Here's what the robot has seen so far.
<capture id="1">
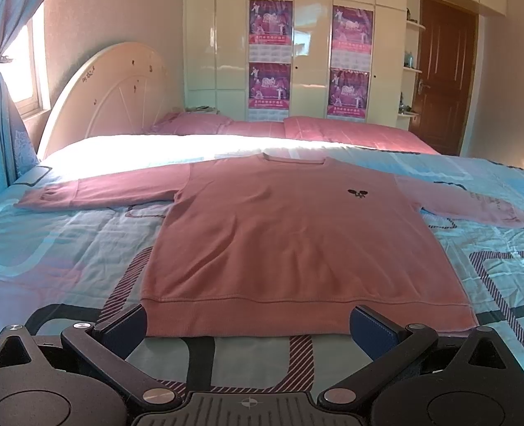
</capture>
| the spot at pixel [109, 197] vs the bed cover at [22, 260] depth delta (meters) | 0.191 |
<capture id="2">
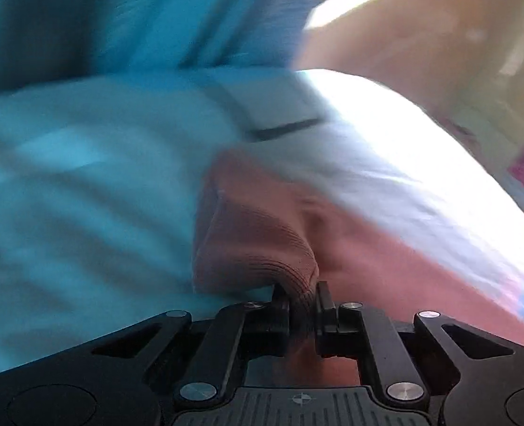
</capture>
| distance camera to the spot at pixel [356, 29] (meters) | 0.598 |
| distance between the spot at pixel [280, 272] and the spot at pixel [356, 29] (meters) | 0.623 |
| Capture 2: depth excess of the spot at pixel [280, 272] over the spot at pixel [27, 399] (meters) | 0.073 |
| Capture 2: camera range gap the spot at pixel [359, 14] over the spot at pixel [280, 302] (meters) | 0.454 |
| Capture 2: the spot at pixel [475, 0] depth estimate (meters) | 0.833 |
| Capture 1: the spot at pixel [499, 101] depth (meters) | 2.517 |
